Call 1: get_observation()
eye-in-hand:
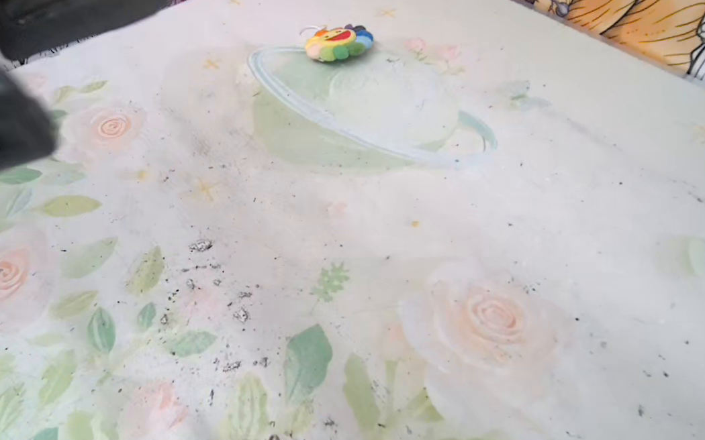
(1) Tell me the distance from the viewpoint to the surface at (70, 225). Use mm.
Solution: 345
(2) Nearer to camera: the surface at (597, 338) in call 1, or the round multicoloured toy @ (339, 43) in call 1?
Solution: surface at (597, 338) in call 1
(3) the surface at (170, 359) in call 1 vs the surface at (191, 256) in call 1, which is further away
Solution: surface at (191, 256) in call 1
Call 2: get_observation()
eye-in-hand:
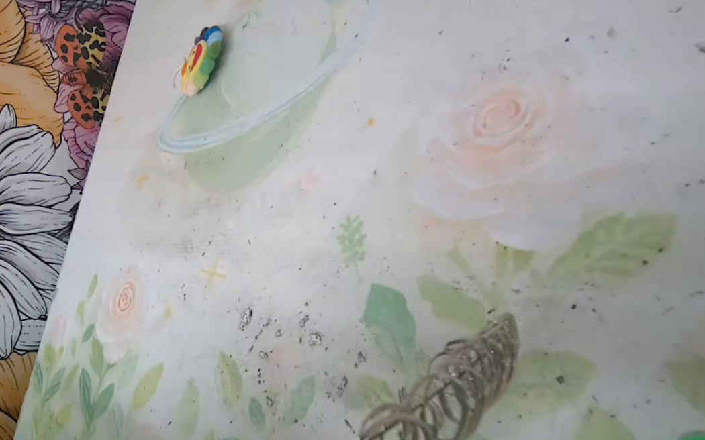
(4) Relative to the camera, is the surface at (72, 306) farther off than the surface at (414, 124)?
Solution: yes
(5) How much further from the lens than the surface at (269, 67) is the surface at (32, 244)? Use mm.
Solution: 133
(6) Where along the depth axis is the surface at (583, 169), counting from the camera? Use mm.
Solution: 262
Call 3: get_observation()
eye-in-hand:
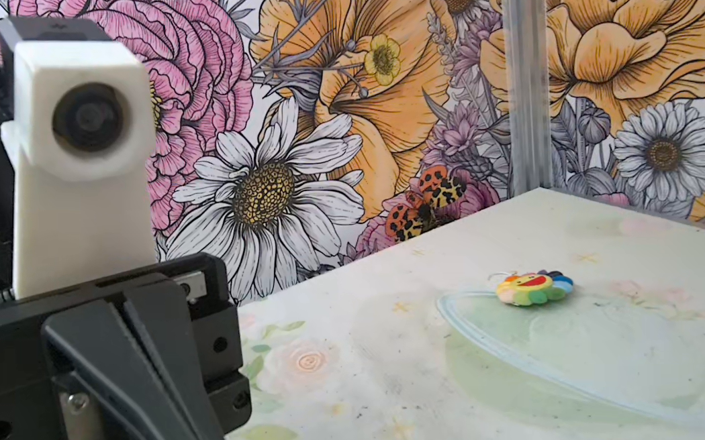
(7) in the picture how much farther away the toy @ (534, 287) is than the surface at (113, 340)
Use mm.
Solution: 405
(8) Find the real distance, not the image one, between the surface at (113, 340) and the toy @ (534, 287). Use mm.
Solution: 479
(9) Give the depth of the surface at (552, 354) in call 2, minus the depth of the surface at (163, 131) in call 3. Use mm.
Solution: -355
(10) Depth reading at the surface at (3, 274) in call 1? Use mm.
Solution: 310
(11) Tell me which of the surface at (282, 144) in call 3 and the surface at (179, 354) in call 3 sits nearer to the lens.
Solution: surface at (179, 354) in call 3
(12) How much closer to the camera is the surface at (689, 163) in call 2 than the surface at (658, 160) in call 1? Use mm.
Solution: 191
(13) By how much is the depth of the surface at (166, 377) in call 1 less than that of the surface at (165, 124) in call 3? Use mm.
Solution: 320
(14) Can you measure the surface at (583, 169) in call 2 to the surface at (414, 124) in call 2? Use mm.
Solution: 104
